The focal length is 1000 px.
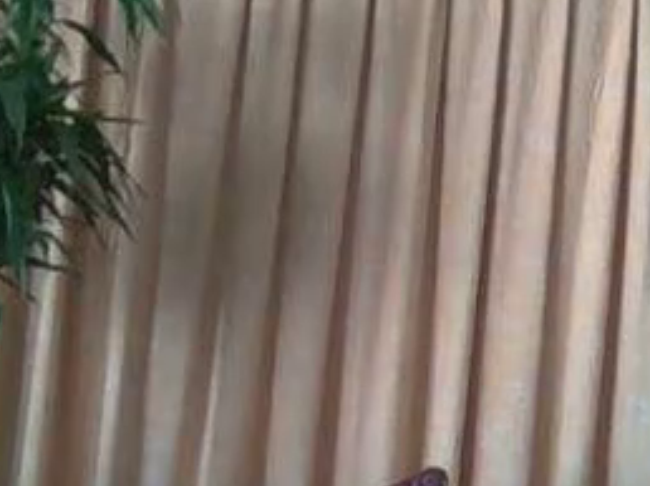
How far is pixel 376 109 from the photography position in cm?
266.7

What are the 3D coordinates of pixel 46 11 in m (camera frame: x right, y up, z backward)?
(-0.577, 0.482, -2.222)

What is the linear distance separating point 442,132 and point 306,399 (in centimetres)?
78.9

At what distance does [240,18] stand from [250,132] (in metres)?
0.306

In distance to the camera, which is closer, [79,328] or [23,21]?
[23,21]

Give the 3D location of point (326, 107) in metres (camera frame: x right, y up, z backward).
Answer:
(0.010, 0.355, -2.685)

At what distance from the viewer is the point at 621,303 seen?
98.88 inches

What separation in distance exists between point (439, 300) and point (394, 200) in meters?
0.291

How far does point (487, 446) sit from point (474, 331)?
0.302 m

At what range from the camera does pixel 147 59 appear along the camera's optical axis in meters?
2.754

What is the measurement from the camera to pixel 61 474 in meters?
2.631

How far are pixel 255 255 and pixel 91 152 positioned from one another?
2.063 ft

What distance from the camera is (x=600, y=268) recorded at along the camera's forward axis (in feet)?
8.262

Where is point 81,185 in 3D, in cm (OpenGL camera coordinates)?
(-53.1, 12.3, -230.2)

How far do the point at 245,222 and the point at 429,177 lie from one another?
1.632ft

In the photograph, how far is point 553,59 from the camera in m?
2.615

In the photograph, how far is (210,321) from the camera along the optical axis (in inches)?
104.44

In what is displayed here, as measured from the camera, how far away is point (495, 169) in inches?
102.62

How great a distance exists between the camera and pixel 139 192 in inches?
106.50
